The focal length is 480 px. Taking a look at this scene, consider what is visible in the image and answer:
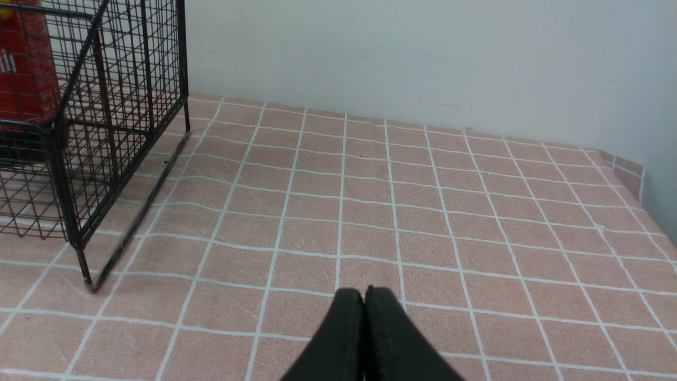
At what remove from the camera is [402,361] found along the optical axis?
0.265 ft

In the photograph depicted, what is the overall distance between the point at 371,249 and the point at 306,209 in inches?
2.80

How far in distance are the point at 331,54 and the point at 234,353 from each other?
38.0 centimetres

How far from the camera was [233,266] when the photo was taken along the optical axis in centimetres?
34.7

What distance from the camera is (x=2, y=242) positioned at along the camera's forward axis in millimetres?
333

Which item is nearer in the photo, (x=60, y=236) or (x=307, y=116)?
(x=60, y=236)

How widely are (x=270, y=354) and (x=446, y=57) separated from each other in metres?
0.403

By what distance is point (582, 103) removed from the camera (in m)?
0.581

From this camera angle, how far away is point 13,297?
296mm

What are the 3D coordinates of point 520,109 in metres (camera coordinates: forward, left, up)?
(0.587, -0.209, 0.110)

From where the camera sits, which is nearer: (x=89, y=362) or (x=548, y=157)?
(x=89, y=362)

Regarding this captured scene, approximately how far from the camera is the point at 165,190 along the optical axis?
0.411m

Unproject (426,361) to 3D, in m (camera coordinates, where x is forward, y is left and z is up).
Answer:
(0.081, -0.013, -0.027)

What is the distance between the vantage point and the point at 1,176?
387 mm

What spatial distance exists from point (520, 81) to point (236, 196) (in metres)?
0.362

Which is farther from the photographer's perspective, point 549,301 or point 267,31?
point 267,31

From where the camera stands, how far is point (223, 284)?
0.330 meters
